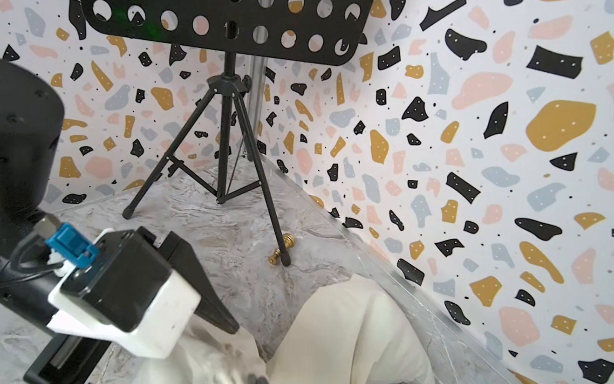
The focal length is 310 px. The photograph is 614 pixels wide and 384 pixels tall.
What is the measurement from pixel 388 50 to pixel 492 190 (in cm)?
27.0

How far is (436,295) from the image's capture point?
635 mm

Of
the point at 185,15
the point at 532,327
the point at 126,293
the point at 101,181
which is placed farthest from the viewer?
the point at 101,181

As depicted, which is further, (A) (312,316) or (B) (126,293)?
(A) (312,316)

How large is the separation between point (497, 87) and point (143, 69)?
2.033ft

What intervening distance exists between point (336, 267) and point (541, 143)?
0.350m

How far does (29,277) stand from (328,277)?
0.514 m

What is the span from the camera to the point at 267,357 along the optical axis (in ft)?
1.501

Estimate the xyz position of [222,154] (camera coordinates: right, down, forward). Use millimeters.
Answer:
(-166, -67, 591)

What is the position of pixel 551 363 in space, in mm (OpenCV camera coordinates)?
(358, 243, 533)

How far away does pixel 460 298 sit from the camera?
1.988 ft

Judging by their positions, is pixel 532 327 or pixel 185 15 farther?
pixel 532 327

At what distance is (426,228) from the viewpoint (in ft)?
2.031

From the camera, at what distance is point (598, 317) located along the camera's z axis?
0.485 meters

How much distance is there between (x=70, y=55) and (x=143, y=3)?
0.243 m

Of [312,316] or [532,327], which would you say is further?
[532,327]

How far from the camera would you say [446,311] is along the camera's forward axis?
62.7cm

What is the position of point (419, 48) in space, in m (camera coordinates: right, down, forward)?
(0.169, -0.208, 0.557)

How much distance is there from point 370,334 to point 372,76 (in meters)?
0.419

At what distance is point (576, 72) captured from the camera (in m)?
0.448

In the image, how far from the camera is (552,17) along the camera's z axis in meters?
0.450

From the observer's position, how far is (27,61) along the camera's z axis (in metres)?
0.472

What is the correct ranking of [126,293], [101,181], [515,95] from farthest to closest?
[101,181] → [515,95] → [126,293]
